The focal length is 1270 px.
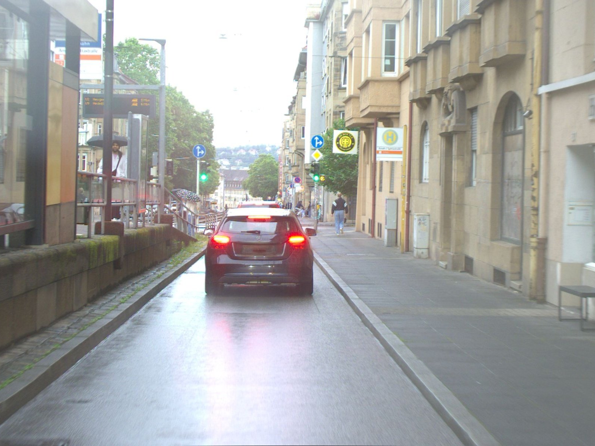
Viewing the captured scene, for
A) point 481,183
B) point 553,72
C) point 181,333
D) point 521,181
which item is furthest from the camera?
point 481,183

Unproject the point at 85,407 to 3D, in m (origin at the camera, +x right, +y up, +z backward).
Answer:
(-1.58, -1.37, -9.51)

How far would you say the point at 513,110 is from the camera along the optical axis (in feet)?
74.1

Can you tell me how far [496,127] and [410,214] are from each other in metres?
15.3

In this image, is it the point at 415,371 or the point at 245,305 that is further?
the point at 245,305

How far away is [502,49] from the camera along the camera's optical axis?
69.3ft

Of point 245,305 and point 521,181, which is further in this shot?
point 521,181

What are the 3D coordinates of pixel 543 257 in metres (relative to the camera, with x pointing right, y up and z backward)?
(3.65, -0.50, -18.90)

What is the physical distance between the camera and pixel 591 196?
688 inches

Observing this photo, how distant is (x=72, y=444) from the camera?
8130 mm

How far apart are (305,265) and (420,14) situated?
19.7 meters

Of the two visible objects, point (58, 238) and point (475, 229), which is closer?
point (58, 238)

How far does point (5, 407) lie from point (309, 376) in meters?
3.39

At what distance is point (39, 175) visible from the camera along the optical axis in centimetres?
1344

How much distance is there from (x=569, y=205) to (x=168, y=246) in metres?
11.1

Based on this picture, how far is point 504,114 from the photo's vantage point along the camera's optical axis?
23032 mm

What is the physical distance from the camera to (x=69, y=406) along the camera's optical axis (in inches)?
375

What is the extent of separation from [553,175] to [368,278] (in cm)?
632

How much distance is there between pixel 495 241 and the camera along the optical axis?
23646 mm

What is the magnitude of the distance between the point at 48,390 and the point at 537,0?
12604 millimetres

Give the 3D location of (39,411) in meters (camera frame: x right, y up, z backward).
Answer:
(-1.87, -1.36, -9.25)

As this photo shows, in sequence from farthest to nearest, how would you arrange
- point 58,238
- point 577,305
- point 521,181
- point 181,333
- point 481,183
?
point 481,183, point 521,181, point 577,305, point 181,333, point 58,238

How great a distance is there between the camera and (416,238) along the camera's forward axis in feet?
117
